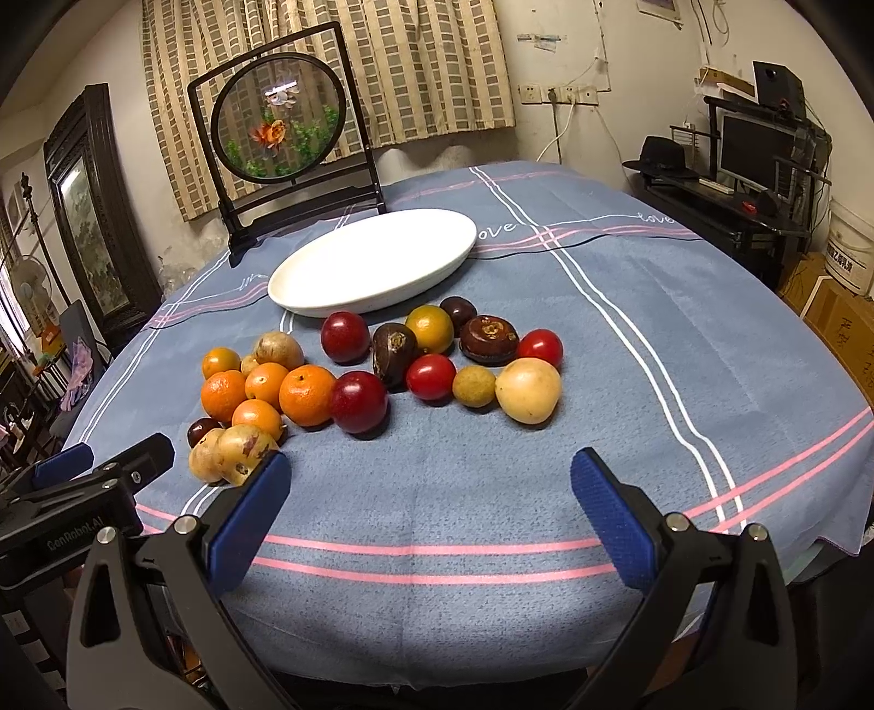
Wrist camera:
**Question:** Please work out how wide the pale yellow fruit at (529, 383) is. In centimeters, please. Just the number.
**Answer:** 3.6

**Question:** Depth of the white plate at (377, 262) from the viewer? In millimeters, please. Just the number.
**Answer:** 408

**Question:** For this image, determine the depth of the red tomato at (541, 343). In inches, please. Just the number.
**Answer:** 8.1

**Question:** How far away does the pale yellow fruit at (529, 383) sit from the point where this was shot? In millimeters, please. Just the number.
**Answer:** 178

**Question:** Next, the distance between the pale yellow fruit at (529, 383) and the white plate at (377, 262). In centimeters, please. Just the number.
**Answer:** 29.2

